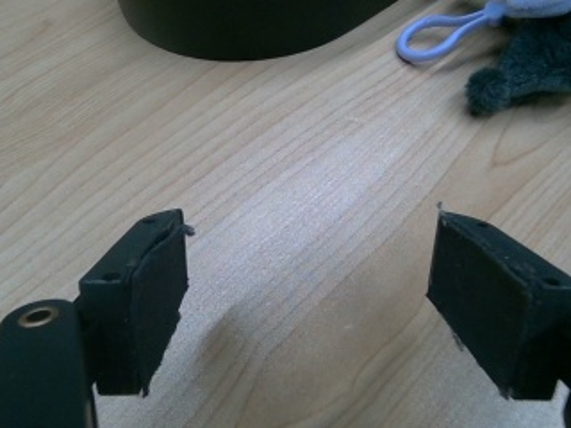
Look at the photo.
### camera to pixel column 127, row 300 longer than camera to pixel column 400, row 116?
no

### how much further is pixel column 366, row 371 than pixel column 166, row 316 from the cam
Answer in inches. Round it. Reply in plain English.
Pixel column 366, row 371 is 1 in farther back.

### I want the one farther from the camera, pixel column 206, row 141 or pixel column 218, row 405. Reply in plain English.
The farther one is pixel column 206, row 141.

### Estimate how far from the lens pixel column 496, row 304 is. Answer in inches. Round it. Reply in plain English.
3 in, roughly.

